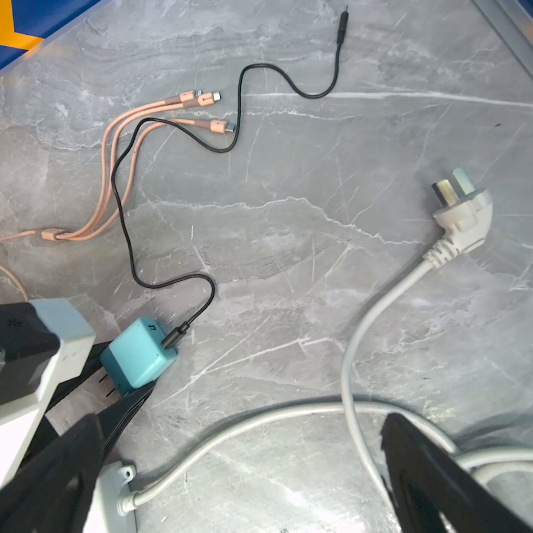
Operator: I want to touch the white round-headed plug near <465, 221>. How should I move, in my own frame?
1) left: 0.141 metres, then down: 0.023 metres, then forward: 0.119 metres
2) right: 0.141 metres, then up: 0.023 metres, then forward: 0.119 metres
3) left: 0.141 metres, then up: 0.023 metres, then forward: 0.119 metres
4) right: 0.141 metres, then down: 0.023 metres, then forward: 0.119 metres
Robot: 2) right: 0.141 metres, then up: 0.023 metres, then forward: 0.119 metres
